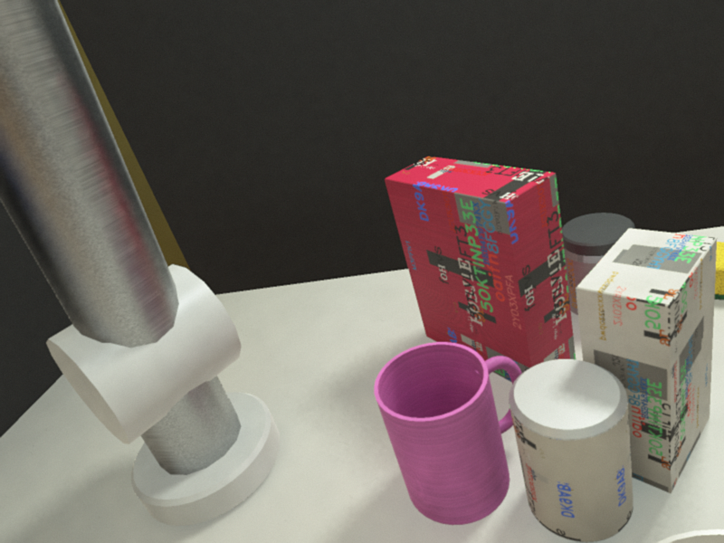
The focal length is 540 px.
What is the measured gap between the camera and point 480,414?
0.38 metres

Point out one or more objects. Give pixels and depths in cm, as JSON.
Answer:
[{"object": "mug", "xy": [452, 444], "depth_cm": 37.6}, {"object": "can", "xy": [574, 448], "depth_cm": 33.2}, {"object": "box", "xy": [486, 258], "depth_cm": 47.0}]

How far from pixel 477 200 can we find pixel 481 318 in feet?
0.43

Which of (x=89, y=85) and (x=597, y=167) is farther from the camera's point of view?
(x=597, y=167)

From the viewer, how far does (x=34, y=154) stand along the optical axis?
13.04 inches

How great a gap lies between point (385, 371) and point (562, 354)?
19.6cm

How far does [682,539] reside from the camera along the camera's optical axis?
13.04 inches

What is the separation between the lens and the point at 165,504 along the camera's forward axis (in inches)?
18.66

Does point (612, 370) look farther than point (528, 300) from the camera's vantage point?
No

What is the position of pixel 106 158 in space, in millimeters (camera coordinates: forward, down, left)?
(366, -77, 174)

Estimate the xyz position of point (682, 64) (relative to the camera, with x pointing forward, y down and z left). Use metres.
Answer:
(0.773, -0.297, -0.460)

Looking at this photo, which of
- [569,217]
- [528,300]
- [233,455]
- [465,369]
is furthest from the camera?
[569,217]

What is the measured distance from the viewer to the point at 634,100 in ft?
2.65

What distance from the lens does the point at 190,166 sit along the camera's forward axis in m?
1.02

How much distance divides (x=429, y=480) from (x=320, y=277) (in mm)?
725

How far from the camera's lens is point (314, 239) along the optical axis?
105.2cm

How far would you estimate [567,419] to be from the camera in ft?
1.10

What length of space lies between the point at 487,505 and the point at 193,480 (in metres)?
0.26
